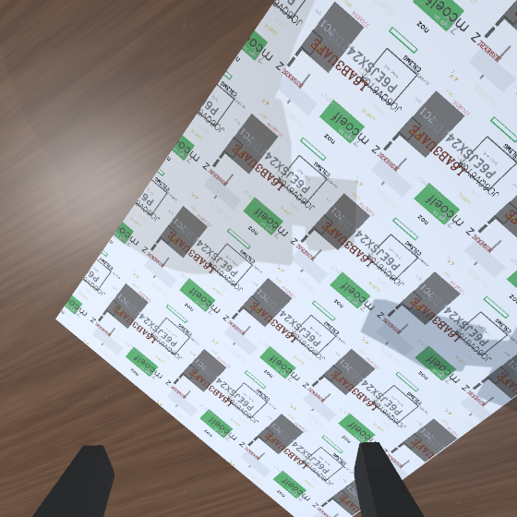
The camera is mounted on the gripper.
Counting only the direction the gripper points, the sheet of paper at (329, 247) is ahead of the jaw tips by 10.4 cm.
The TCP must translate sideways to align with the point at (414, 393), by 8.9 cm right.
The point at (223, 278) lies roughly 10.9 cm from the fingertips.
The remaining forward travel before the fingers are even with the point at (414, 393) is 7.1 cm.
